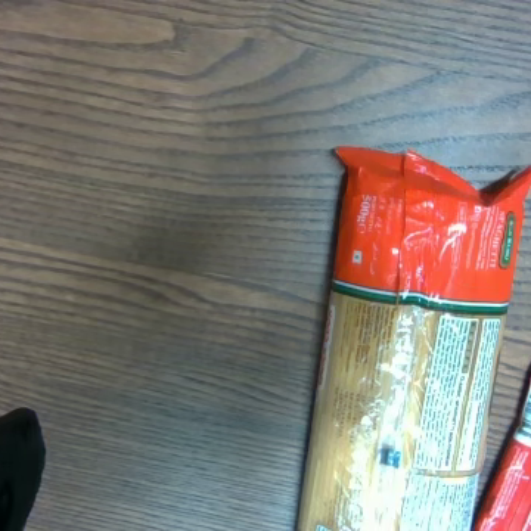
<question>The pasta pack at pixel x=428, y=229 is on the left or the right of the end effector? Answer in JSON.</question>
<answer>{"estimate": "right"}</answer>
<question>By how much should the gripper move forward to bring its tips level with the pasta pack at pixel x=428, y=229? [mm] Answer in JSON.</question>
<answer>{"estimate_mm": 122}</answer>
